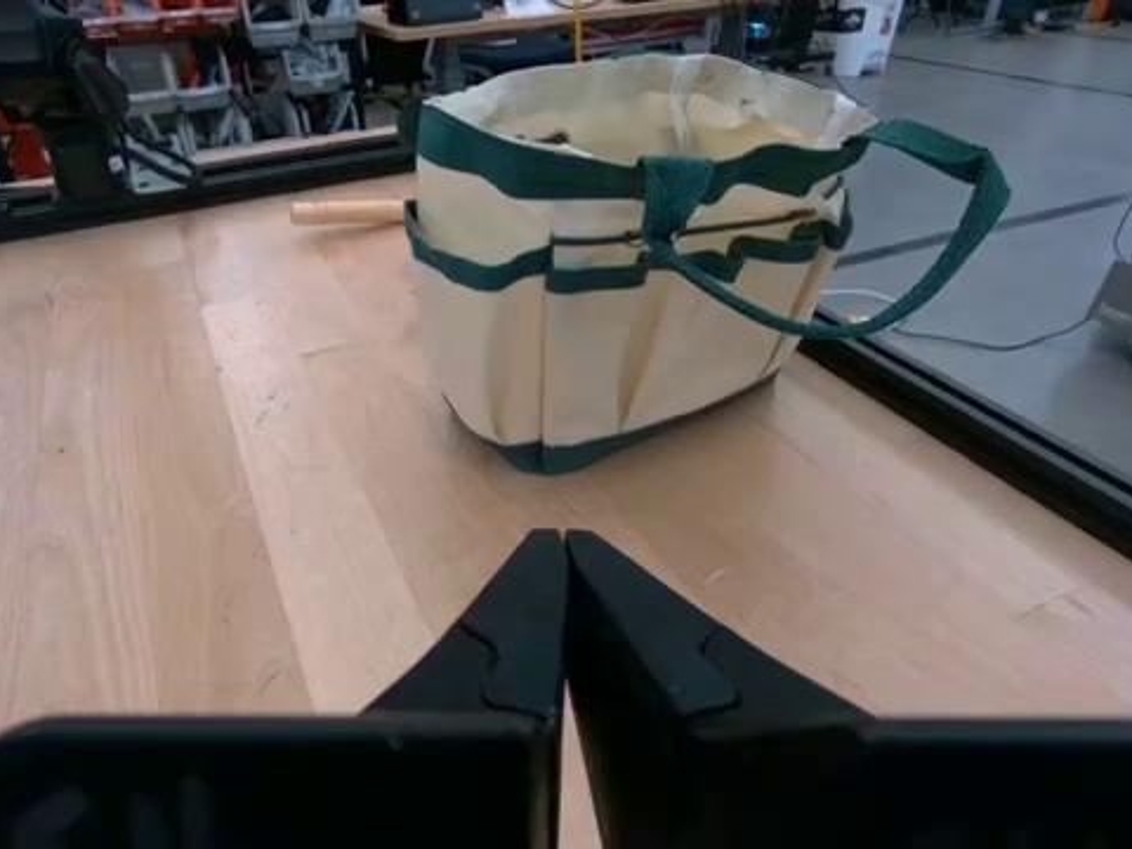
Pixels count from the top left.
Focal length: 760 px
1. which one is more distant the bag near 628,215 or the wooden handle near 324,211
wooden handle
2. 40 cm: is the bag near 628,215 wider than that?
no
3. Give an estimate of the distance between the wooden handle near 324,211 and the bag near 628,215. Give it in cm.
39.7
